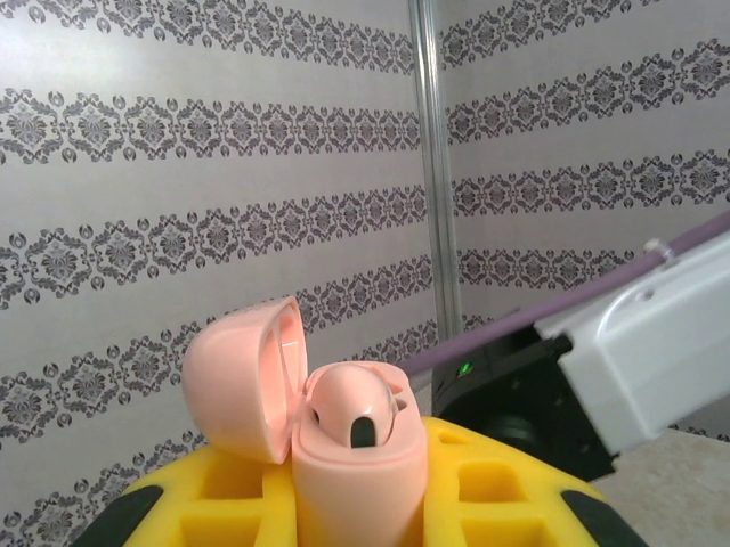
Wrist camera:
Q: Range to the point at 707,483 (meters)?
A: Looks like 0.505 meters.
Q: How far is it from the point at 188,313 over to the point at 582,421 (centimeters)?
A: It's about 48.4 centimeters.
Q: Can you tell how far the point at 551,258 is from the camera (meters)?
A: It's roughly 0.756 meters from the lens.
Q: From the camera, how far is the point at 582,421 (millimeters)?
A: Approximately 172 millimeters.
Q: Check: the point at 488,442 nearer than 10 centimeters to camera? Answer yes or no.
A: yes
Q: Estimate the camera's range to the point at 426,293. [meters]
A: About 0.887 meters.
